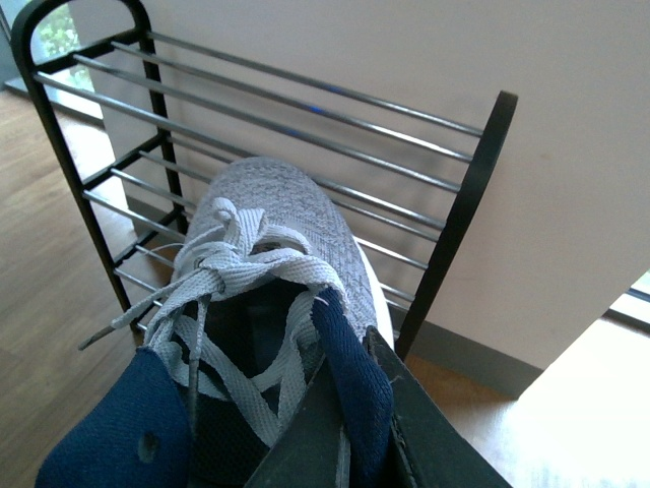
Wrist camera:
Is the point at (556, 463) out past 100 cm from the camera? no
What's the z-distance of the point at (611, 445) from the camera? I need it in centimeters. 71 cm
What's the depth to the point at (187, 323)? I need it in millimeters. 113 mm
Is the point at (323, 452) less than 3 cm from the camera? no
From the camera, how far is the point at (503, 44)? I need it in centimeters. 37 cm
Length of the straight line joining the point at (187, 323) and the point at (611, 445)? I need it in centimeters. 87 cm
